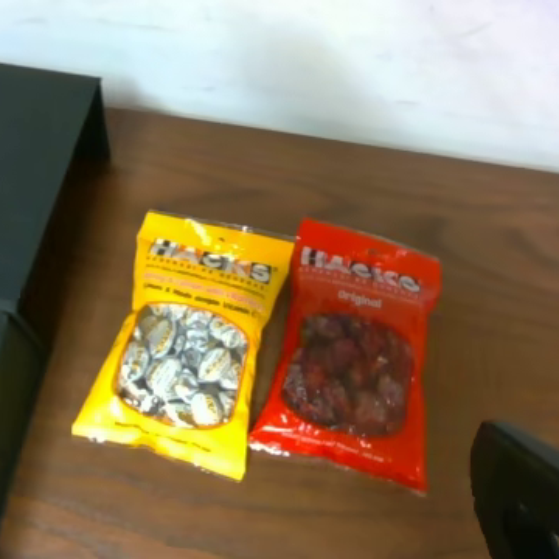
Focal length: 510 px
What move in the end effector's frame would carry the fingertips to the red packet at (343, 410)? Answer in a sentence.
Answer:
Move the gripper 7.9 centimeters to the right, 14.0 centimeters down and 18.5 centimeters forward.
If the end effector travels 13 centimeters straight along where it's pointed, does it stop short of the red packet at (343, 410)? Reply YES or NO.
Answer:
YES.
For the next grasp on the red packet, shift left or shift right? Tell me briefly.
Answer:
Should be right.
